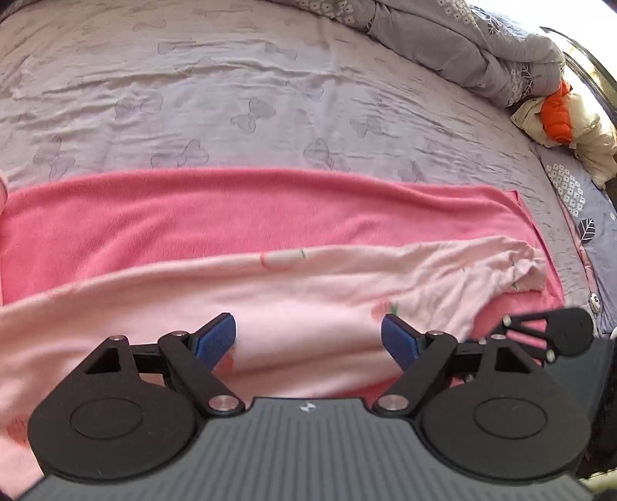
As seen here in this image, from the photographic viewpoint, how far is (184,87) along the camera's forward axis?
0.840 ft

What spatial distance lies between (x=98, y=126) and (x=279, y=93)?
8.12 inches

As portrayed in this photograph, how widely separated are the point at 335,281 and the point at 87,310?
0.595ft

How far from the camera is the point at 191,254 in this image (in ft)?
0.633

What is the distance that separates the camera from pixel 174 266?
17.6 cm

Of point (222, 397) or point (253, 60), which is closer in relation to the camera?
point (222, 397)

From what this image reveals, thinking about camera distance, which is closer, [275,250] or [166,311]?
[166,311]

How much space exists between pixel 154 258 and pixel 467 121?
0.639 metres

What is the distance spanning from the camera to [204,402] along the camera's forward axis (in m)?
0.060

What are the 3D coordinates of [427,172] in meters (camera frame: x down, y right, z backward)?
(-0.108, 0.162, -0.365)

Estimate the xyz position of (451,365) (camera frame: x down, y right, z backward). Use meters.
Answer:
(0.039, 0.049, -0.085)

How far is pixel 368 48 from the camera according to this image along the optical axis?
475mm

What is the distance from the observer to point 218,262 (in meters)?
0.189

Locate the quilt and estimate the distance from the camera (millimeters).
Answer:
(462,42), 512 millimeters

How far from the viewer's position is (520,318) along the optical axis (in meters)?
0.180

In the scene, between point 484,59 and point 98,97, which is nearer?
point 98,97

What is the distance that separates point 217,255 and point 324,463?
0.579 feet

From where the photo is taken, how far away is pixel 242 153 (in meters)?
0.253
